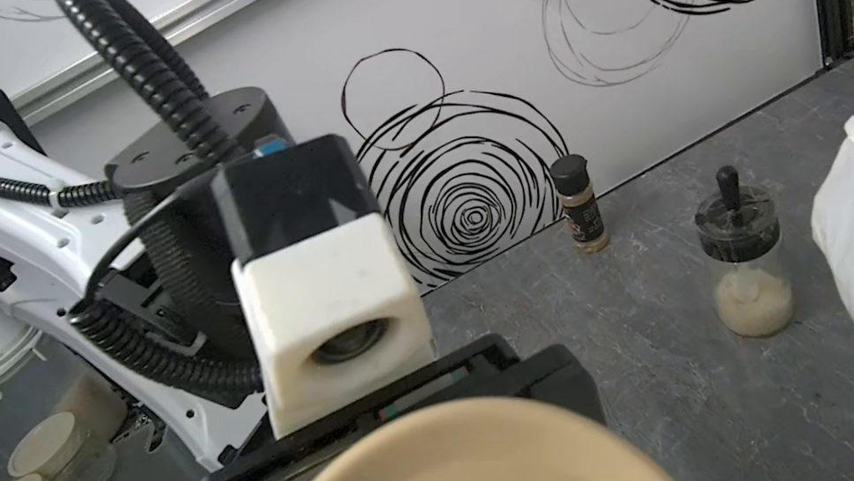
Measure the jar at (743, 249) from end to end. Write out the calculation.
Physical size: about 14.9 cm
Opposite edges: (723, 167), (764, 336)
Size in pixels = sqrt((764 - 723)^2 + (336 - 167)^2) = 174 px
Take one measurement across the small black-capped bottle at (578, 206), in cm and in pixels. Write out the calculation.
Physical size: about 11.3 cm
Opposite edges: (564, 155), (592, 253)
Size in pixels = sqrt((592 - 564)^2 + (253 - 155)^2) = 102 px
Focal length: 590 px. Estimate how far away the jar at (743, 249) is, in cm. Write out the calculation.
Distance = focal length * physical size / size in pixels = 590 * 14.9 / 174 = 50.5 cm
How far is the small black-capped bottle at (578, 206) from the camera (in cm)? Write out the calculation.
Distance = focal length * physical size / size in pixels = 590 * 11.3 / 102 = 65.4 cm
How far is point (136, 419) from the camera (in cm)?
81.0
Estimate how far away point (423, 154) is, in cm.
74.6
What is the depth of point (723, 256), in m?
0.471
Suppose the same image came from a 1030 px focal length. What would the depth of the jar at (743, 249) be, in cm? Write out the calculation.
Distance = focal length * physical size / size in pixels = 1030 * 14.9 / 174 = 88.2 cm
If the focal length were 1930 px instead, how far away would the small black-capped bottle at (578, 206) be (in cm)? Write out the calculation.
Distance = focal length * physical size / size in pixels = 1930 * 11.3 / 102 = 213.8 cm
